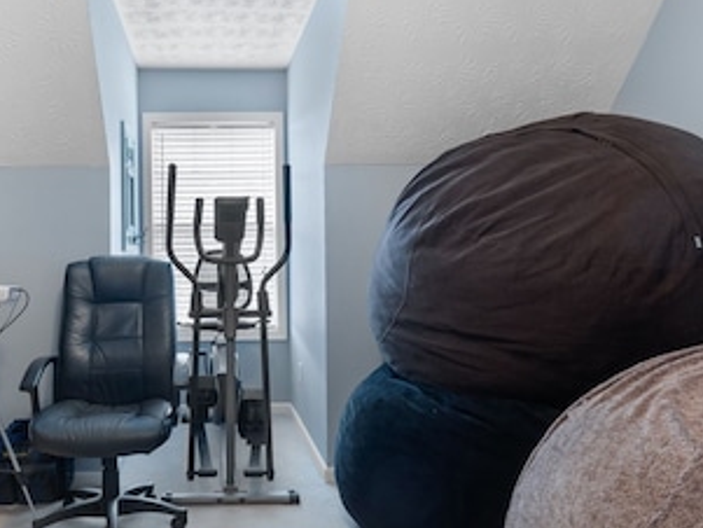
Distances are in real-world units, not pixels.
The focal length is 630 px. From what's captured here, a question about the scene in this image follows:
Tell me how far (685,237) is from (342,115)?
1.53 metres

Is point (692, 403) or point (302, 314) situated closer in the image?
point (692, 403)

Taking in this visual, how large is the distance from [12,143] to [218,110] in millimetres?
1820

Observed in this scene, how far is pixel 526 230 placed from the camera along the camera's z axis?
216cm

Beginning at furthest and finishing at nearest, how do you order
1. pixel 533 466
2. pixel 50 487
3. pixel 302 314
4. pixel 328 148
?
pixel 302 314, pixel 328 148, pixel 50 487, pixel 533 466

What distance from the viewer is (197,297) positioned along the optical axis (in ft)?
10.2

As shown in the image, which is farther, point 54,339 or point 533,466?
point 54,339

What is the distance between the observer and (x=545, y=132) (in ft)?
7.85

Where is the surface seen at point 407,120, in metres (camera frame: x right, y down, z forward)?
(0.24, -0.70, 3.14)

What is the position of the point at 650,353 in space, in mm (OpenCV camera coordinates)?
(885, 271, 2160)

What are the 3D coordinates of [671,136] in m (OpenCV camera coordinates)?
(1.06, -0.44, 2.39)

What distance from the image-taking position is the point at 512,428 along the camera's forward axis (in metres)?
2.21

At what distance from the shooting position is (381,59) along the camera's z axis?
2.92 m

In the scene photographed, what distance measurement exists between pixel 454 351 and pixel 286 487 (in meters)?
1.32

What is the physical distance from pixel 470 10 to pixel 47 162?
2124 mm

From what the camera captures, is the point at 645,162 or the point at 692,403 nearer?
the point at 692,403

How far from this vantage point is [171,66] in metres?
4.35

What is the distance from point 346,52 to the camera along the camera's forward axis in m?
2.87

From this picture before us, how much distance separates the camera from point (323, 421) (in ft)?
10.8

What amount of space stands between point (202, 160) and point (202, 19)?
1.15m

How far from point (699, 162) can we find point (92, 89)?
243 cm

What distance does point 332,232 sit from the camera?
3219mm

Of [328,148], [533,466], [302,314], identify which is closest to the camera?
[533,466]
